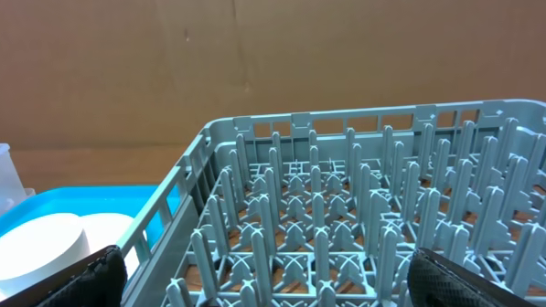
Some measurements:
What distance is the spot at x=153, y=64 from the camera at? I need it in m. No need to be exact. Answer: Roughly 0.60 metres.
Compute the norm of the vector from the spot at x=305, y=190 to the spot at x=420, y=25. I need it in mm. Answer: Roughly 354 millimetres.
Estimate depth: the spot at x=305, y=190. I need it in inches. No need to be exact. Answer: Roughly 17 inches.
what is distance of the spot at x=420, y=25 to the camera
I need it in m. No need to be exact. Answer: Roughly 0.51 metres.
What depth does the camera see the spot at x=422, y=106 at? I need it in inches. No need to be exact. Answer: Roughly 18 inches.
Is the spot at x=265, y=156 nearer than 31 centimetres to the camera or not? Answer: No.
